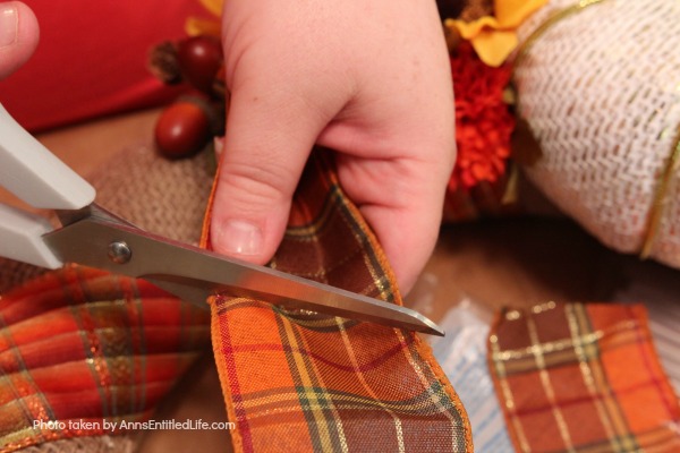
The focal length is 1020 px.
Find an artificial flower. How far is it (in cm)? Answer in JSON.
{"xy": [479, 119], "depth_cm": 36.4}
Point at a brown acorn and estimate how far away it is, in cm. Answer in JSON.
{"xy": [183, 129], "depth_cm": 37.0}
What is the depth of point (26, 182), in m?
0.268
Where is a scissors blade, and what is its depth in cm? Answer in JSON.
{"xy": [210, 270], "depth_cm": 28.0}
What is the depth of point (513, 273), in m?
0.417
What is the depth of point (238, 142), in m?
0.299
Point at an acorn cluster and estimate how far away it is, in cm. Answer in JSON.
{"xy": [195, 107], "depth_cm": 37.9}
